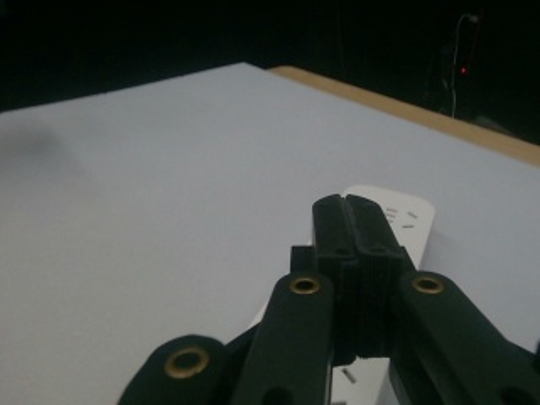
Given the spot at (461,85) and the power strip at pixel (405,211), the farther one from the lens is the spot at (461,85).
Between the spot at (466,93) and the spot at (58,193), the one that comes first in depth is the spot at (58,193).
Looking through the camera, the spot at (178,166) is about 15.1 inches away.
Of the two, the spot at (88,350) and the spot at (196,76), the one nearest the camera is the spot at (88,350).
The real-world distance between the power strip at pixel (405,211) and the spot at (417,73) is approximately 61.0 inches.
